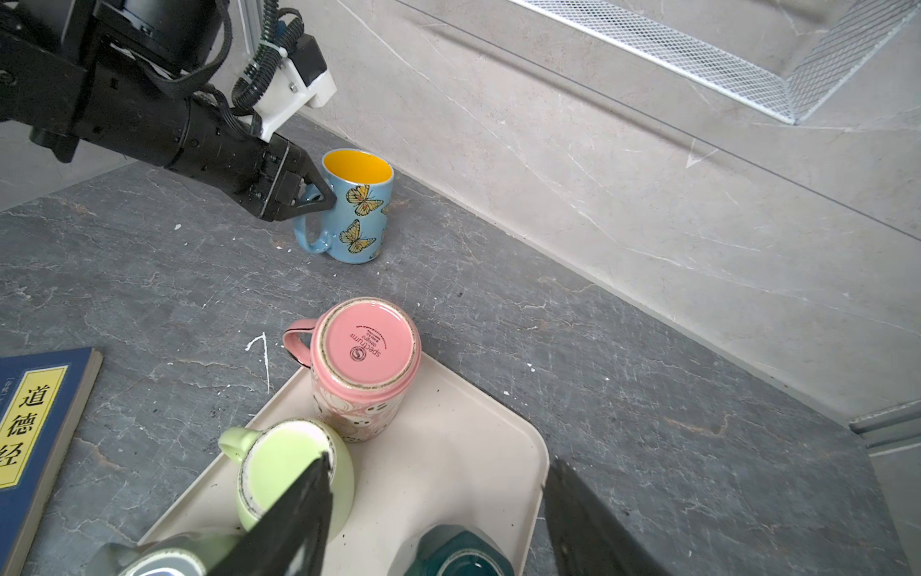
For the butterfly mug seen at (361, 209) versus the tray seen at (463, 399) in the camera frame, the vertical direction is up.
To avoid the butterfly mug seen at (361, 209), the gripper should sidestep right.
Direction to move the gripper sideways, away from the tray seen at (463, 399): left.
